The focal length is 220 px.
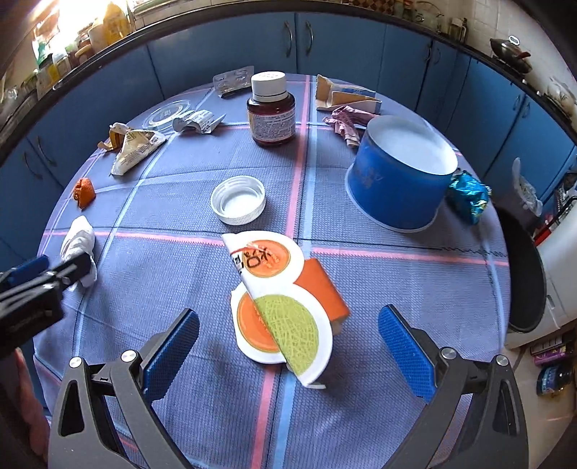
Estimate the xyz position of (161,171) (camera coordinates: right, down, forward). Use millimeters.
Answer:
(-131, -75, 193)

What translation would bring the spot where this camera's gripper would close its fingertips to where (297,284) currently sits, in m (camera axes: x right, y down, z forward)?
(0.003, -0.020, -0.037)

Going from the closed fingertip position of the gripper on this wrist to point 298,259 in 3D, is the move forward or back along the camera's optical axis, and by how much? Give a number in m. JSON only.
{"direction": "back", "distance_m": 0.031}

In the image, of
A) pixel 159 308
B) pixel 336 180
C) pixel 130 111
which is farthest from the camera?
pixel 130 111

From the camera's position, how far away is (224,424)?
90mm

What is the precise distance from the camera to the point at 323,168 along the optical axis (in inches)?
7.09

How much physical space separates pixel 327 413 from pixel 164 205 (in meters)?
0.195

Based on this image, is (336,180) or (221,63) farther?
(221,63)

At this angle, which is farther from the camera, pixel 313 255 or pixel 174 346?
pixel 313 255

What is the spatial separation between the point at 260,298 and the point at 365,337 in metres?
0.067

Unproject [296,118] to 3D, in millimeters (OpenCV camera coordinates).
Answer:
(9, -147, 227)

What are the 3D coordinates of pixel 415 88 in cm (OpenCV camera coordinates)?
(61.2, -75.0, 73.2)

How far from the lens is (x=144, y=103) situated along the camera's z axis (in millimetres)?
361

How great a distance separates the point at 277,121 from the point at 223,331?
0.551ft

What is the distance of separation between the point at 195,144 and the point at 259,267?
7.45 inches

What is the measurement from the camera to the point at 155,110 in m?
0.263

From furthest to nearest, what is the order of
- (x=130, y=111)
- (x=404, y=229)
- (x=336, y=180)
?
(x=130, y=111) > (x=336, y=180) > (x=404, y=229)

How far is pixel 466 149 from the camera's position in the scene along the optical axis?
945 mm

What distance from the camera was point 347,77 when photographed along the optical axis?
57.7 cm

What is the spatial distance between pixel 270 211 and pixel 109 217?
167 millimetres

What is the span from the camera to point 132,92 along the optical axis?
0.318 m

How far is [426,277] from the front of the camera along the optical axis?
0.128 m

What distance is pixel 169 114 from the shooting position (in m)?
0.247

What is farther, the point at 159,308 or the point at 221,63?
the point at 221,63

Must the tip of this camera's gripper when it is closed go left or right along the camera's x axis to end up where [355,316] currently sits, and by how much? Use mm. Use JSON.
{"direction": "right", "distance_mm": 38}

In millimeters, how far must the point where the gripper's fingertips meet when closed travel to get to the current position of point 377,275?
58

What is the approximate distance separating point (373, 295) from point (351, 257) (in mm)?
28
